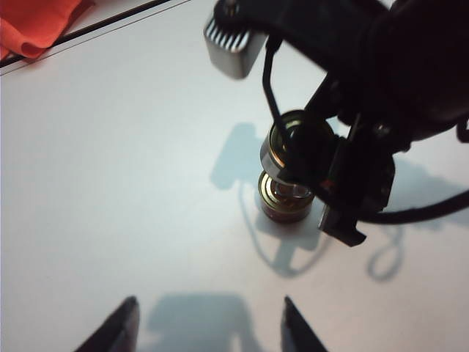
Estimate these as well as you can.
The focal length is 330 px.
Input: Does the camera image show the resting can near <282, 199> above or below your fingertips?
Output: The resting can near <282, 199> appears above the fingertips in the camera image.
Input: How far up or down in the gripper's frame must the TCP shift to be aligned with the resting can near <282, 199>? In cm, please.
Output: You'd move 8.5 cm down.
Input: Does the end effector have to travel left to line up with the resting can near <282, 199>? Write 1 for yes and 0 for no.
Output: 0
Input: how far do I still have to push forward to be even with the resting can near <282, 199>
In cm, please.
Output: 18.9 cm ahead.
